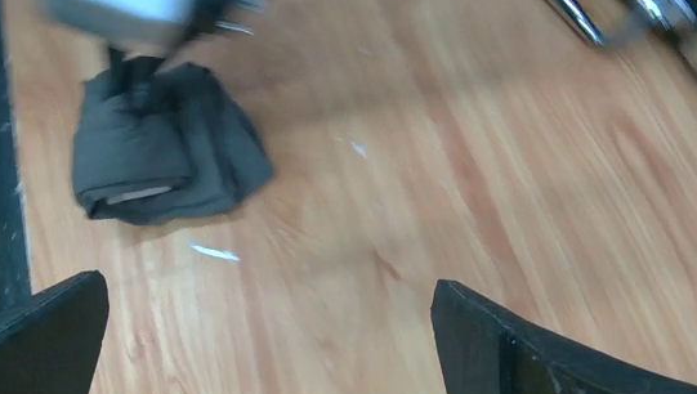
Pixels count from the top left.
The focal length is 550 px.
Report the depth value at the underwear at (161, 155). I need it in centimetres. Roughly 29.5 centimetres from the viewpoint.
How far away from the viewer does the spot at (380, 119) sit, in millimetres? About 347 millimetres from the camera.
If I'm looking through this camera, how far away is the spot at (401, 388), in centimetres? Maybe 28.7 centimetres.
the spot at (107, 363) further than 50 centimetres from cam no
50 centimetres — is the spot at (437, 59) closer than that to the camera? yes
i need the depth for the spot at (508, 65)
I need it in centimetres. I'd estimate 36.0 centimetres.
